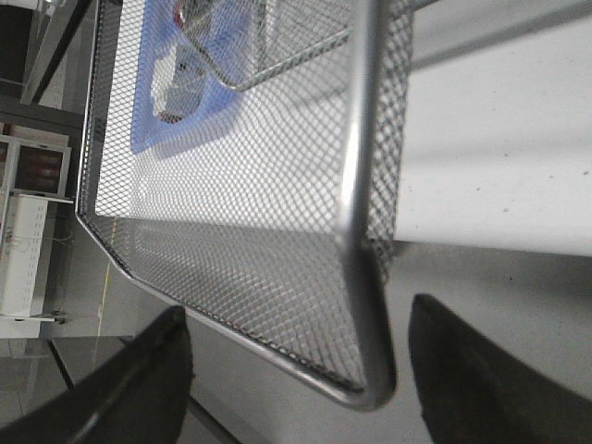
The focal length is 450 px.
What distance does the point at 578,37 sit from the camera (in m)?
0.171

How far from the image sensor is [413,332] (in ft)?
0.364

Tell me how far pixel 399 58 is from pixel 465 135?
0.453ft

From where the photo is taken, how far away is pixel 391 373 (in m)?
0.095

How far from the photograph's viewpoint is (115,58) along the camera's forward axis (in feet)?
1.027

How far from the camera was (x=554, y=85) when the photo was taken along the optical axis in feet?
0.577

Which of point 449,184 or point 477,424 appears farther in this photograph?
point 449,184

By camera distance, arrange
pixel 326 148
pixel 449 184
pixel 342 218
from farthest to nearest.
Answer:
pixel 326 148 → pixel 449 184 → pixel 342 218

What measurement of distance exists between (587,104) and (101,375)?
0.177 meters

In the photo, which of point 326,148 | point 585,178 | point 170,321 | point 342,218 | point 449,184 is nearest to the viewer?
point 342,218

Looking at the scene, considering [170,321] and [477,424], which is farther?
[170,321]

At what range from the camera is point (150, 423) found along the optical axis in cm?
8.7

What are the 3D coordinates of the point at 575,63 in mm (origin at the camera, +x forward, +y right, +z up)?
(170, 105, 55)

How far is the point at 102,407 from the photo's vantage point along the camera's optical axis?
7.1 cm

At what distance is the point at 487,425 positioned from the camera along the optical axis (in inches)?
2.91

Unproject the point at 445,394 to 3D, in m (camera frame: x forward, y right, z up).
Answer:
(0.092, 0.031, -0.037)

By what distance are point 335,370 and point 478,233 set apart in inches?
4.23

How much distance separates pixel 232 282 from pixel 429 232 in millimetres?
96

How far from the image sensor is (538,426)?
6.1cm

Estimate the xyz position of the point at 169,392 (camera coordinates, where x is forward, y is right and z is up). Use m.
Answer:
(0.097, -0.026, -0.038)

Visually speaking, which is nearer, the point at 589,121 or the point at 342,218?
the point at 342,218

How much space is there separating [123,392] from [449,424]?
2.46 inches

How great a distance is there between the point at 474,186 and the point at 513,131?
0.027m
